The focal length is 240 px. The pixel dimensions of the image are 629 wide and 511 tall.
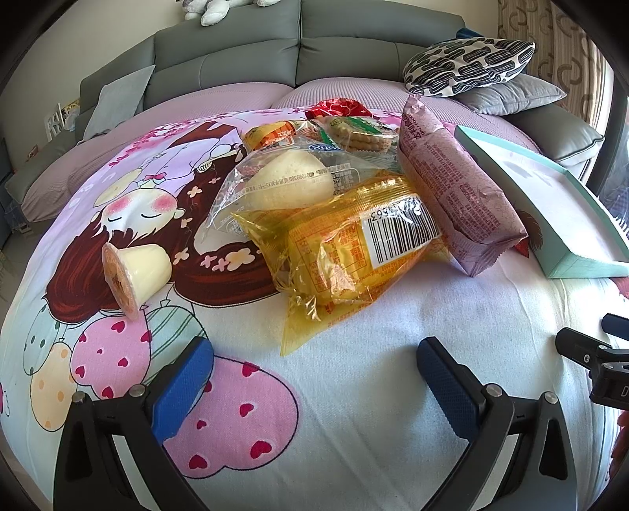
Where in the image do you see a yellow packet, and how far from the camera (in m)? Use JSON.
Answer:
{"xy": [354, 251], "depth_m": 0.094}

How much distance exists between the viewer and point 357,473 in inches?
2.73

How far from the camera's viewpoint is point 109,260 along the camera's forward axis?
0.10 metres

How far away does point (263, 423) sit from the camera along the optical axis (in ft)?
0.27

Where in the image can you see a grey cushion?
[514,94]

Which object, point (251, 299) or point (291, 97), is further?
point (291, 97)

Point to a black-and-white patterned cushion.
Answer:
(468, 65)

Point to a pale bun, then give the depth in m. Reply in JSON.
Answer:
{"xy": [288, 187], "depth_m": 0.117}

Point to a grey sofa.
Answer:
[236,58]

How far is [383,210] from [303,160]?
52 millimetres

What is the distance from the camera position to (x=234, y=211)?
12.1cm

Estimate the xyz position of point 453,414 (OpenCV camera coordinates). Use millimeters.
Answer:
(51, 52, 65)

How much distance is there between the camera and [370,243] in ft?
0.32

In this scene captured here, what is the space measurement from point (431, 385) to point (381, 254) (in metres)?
0.06

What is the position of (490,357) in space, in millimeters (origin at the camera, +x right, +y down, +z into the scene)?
(93, 45, 95)

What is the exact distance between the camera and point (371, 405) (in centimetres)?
8.8

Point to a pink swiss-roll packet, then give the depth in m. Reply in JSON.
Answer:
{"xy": [457, 189], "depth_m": 0.097}

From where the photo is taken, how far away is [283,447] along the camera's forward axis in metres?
0.08

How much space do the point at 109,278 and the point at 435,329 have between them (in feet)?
0.61

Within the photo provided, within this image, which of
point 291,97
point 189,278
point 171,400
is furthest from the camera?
point 291,97

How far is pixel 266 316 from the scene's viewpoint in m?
0.12

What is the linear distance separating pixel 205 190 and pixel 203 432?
18.7cm

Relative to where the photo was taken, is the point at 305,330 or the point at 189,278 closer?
the point at 305,330
